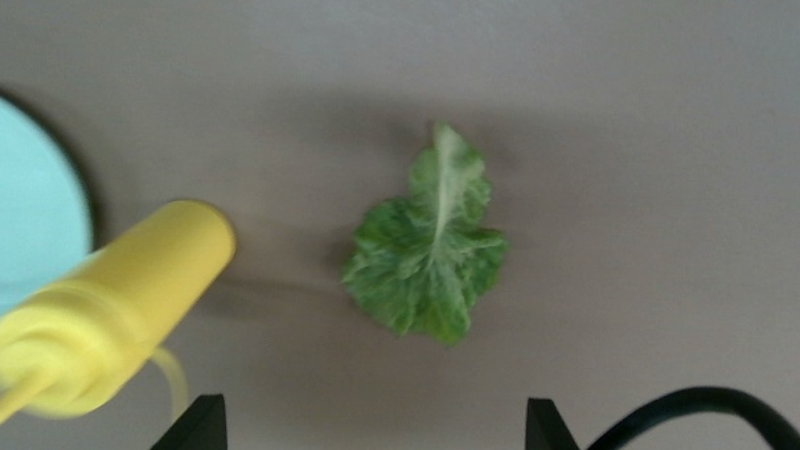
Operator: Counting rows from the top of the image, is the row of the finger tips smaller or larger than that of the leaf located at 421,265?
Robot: Larger
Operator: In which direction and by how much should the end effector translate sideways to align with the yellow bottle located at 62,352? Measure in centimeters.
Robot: Left 14.6 cm
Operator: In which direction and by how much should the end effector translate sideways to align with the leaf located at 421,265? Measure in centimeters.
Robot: Right 1.8 cm
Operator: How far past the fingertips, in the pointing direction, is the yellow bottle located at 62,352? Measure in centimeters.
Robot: 6.4 cm
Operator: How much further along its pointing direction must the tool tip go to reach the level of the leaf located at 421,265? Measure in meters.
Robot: 0.221 m
